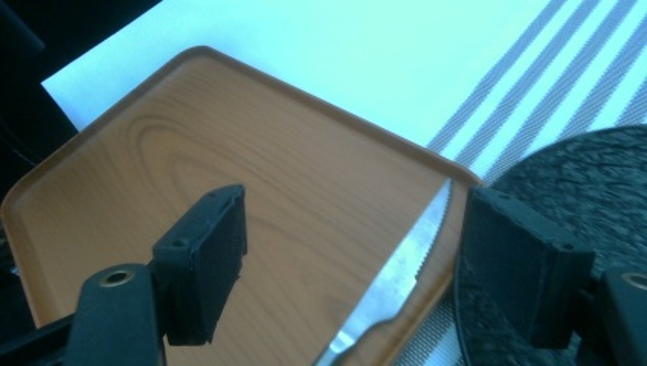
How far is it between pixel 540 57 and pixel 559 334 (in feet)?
0.855

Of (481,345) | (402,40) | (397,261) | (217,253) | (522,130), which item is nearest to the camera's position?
(217,253)

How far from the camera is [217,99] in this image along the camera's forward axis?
33.4cm

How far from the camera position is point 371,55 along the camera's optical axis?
315 mm

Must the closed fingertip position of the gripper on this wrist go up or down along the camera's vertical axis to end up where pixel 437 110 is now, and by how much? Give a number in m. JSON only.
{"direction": "up", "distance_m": 0.063}

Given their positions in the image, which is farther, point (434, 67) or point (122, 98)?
point (122, 98)

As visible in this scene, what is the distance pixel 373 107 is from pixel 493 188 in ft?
0.406

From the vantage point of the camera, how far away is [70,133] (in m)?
0.412

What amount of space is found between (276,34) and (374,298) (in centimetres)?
31.3

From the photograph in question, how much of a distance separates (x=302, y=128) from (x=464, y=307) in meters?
0.183

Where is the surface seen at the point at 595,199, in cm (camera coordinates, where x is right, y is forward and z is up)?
(14.8, 17.8, -0.9)

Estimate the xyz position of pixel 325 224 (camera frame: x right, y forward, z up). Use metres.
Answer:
(0.002, 0.227, -0.029)

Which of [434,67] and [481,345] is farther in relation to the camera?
[434,67]

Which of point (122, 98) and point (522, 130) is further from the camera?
point (122, 98)

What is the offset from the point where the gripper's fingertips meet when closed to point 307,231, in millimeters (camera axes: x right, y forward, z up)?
(-19, 116, -26)

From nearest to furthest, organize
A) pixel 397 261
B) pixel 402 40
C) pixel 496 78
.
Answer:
pixel 397 261 < pixel 496 78 < pixel 402 40

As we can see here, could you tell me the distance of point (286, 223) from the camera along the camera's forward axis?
23.6 centimetres

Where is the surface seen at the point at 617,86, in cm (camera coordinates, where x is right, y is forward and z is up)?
(20.2, 22.6, 6.6)

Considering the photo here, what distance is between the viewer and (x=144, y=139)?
0.332 meters

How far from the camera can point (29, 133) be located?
0.418m

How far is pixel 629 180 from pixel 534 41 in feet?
0.479

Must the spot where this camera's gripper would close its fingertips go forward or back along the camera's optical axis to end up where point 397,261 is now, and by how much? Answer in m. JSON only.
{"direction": "forward", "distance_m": 0.085}

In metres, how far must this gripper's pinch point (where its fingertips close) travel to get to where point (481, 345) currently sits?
0.100

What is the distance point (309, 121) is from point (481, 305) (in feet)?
0.623

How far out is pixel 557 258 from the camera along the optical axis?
0.064 m

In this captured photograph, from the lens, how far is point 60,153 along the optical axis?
0.347 meters

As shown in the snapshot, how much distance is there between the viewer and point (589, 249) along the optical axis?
0.212ft
